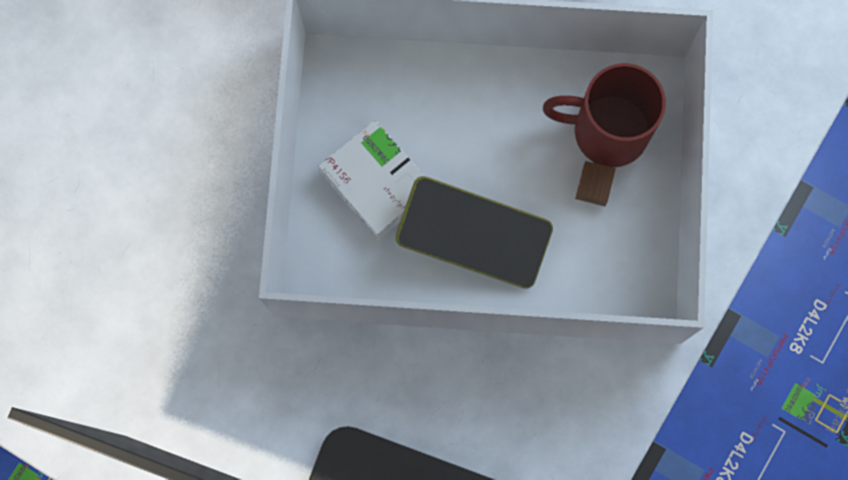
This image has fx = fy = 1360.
Question: How far does the camera sit from the phone at column 474, row 232 (meters)?
Answer: ~1.32 metres.

Question: Need depth of the block at column 595, row 183 from the camera. In meters, please.
Answer: ~1.34 metres.

Question: At what distance from the camera does the box at column 372, row 178 appear (meters)?
Answer: ~1.34 metres.

Question: Which object lies further away from the lens, the spot at column 501, row 85 or the spot at column 834, row 473?
Answer: The spot at column 834, row 473.

Question: The mug at column 616, row 111 is how far from the camera (meters)?
Answer: ~1.38 metres.

Question: Where along the depth axis is the spot at column 586, row 46, counting from the camera (meters)?
Answer: ~1.38 metres.

Question: Of the spot at column 307, row 157 and the spot at column 813, row 412, which has the smaller depth?
Answer: The spot at column 307, row 157.

